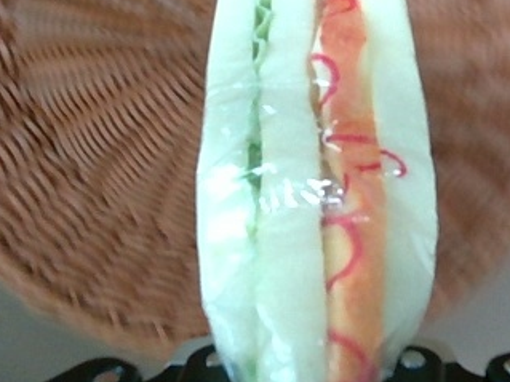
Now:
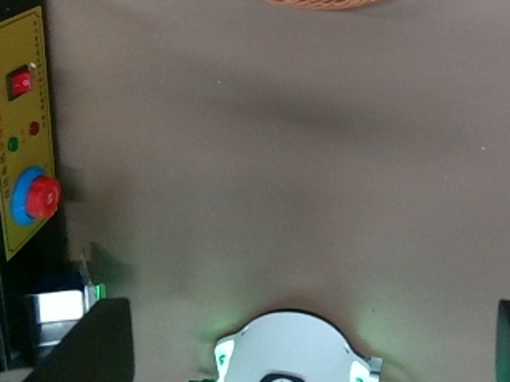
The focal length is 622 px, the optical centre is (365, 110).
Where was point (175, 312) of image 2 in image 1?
out of view
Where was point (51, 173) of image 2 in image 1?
out of view
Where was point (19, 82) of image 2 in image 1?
out of view
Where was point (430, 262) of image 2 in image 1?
out of view
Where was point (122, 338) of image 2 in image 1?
on the gripper
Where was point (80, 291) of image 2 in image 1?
out of view
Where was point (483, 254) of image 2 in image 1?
out of view
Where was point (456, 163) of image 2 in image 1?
out of view
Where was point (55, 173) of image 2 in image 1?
out of view
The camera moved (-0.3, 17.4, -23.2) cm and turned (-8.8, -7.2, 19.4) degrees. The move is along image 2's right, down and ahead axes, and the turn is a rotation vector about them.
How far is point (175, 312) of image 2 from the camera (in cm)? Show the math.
In image 1: out of view, so can't triangulate
Estimated depth ≈ 74.0 cm
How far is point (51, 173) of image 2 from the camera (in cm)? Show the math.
In image 1: out of view, so can't triangulate
Estimated depth ≈ 64.7 cm
